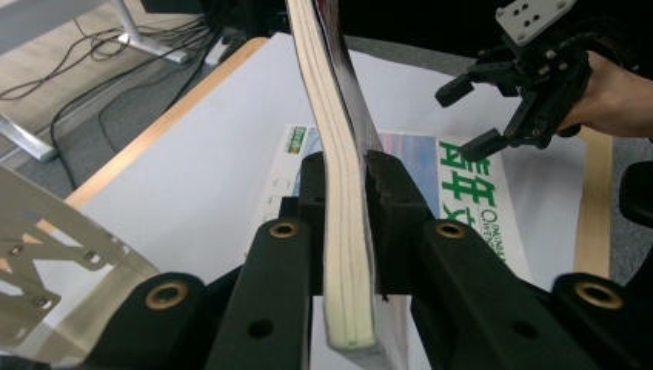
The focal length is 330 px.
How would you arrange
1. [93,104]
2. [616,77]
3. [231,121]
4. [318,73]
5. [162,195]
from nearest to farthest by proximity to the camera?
1. [318,73]
2. [616,77]
3. [162,195]
4. [231,121]
5. [93,104]

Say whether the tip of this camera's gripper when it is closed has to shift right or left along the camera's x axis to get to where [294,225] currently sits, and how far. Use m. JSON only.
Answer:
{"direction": "left", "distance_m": 0.017}

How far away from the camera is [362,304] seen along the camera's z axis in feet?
0.201

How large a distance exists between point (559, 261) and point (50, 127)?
6.216 feet

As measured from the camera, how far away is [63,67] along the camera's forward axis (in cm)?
178.5

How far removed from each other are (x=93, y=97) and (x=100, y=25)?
2.419 ft

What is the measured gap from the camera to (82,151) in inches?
54.35

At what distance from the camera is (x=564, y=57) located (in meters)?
0.274

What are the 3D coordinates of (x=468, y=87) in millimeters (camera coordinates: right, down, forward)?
(162, -109, 373)

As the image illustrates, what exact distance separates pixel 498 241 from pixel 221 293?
31.2cm

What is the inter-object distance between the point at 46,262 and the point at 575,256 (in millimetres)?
545

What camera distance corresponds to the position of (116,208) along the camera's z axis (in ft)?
1.269

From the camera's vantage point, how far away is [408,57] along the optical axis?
5.186ft

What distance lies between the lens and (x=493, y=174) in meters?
0.365

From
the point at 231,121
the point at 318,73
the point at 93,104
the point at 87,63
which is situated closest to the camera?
the point at 318,73

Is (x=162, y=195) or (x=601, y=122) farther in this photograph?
(x=162, y=195)

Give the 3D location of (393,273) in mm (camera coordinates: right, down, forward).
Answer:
(17, 22, 83)

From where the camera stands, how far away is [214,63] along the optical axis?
5.560ft

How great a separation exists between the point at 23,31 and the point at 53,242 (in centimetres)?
170.0

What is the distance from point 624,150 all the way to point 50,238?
1647 millimetres

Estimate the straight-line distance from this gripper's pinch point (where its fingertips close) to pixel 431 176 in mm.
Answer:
278

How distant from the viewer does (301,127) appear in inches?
16.90

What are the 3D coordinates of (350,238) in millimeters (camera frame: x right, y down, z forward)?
(5, 11, 68)

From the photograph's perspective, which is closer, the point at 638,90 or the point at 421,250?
the point at 421,250

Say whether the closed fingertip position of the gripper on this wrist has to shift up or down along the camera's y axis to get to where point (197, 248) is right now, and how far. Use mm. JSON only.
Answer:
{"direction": "down", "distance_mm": 61}

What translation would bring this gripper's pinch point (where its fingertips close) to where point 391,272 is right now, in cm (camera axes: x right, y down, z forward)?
(0.6, 1.5, -3.0)
